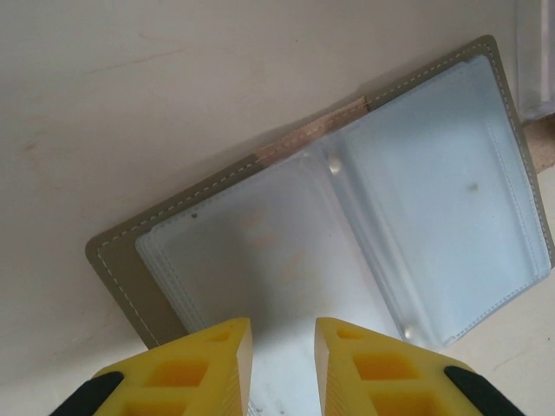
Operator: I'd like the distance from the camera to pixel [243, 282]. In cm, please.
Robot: 10.6
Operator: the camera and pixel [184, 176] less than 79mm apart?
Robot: No
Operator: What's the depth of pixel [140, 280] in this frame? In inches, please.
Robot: 4.2
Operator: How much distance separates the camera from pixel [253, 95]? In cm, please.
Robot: 11.1
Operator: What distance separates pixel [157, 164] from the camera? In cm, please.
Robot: 10.6
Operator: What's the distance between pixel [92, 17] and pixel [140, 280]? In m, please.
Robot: 0.078
